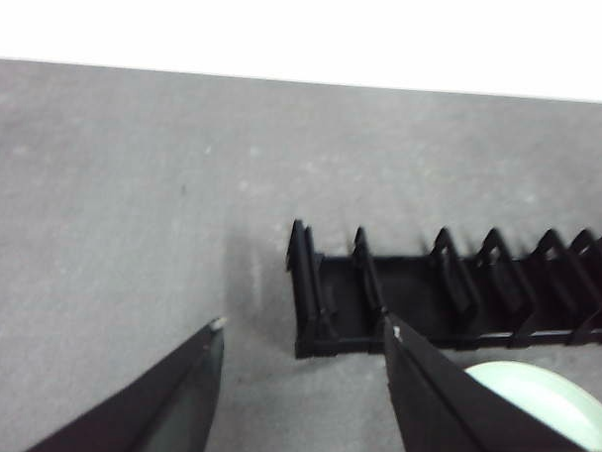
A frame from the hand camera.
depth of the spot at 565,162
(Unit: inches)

28.9 in.

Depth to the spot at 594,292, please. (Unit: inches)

18.1 in.

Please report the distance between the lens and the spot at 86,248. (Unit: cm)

50.2 cm.

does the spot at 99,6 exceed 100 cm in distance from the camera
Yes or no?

No.

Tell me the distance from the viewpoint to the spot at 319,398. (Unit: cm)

42.6 cm.

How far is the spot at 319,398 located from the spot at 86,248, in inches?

11.8 in.

